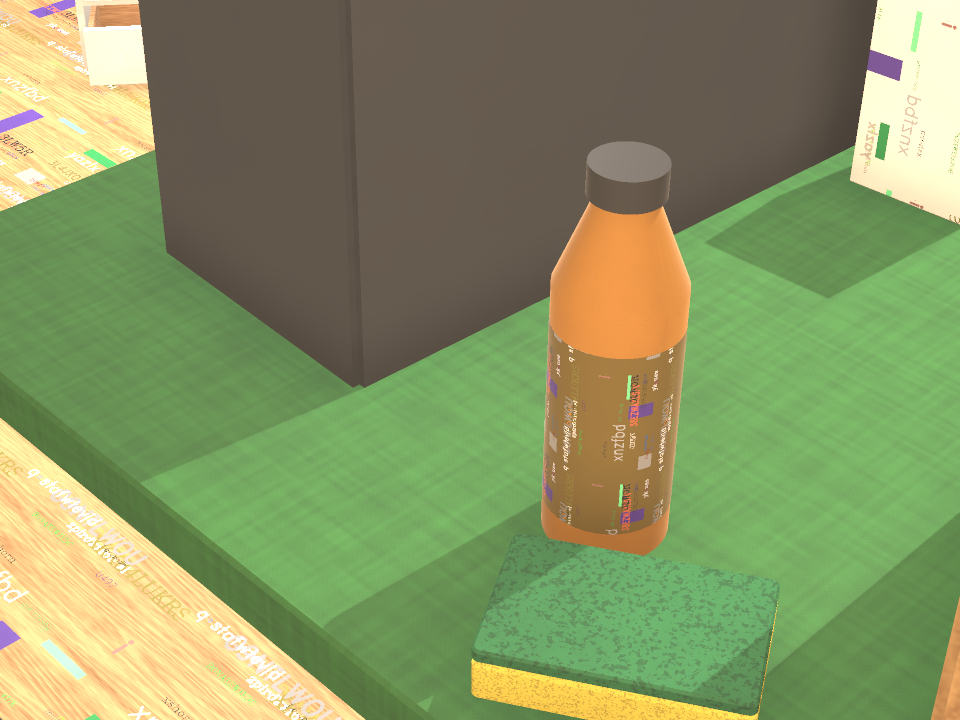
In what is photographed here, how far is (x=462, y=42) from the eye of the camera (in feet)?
2.37

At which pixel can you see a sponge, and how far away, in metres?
(623, 635), 0.616 metres

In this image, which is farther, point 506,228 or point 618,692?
point 506,228

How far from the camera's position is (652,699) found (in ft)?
1.97

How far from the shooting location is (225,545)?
690 millimetres

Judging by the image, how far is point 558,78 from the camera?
0.77m

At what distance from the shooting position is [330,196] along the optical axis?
72.9 centimetres

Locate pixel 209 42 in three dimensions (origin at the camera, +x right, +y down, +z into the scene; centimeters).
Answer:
(-11.9, -14.0, 75.6)

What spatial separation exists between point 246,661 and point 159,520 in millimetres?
981

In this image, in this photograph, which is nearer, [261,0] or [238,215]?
[261,0]

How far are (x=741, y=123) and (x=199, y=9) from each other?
0.29 meters

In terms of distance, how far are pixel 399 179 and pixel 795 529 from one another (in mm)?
221

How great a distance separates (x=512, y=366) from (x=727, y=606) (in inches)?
7.90

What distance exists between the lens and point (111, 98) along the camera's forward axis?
2.63 meters

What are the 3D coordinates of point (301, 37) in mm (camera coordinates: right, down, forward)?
(-73, -131, 699)

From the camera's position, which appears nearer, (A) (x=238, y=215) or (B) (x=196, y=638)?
(A) (x=238, y=215)

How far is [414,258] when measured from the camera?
76.2cm

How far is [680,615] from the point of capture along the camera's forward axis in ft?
2.05
